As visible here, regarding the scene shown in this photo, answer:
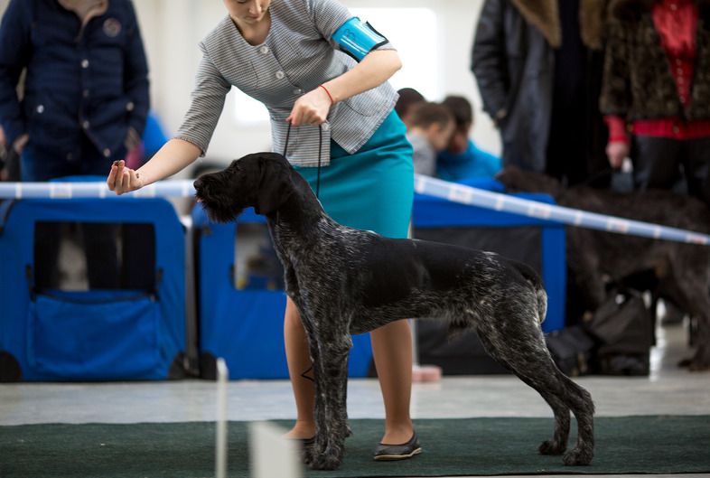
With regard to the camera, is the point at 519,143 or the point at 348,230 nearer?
the point at 348,230

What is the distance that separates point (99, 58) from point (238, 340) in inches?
63.3

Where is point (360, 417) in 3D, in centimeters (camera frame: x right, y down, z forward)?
(2, 70, 676)

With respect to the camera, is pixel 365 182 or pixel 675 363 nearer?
pixel 365 182

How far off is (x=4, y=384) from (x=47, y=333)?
32cm

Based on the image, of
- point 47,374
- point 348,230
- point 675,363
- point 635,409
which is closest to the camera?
point 348,230

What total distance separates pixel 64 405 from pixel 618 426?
2.39m

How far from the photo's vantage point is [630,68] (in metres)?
9.68

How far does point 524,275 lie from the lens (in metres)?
5.08

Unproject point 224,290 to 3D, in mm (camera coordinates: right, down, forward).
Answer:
(-658, 260, 8719)

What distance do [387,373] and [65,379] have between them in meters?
3.63

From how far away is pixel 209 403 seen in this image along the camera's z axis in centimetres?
730

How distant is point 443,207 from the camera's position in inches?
358

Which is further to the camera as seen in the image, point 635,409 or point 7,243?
point 7,243

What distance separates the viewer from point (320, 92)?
4.54 meters

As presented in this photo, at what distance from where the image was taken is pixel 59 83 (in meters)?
8.68

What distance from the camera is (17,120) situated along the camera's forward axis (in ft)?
28.4

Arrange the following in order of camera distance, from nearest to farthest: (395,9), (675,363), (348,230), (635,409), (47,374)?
1. (348,230)
2. (635,409)
3. (47,374)
4. (675,363)
5. (395,9)

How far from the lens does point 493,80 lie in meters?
10.6

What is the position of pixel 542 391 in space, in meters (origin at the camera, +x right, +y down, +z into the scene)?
(0.54, 0.44, 4.95)

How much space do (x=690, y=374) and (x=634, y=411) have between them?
237 centimetres

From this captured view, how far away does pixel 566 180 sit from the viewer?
10.8m

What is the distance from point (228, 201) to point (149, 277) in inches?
164
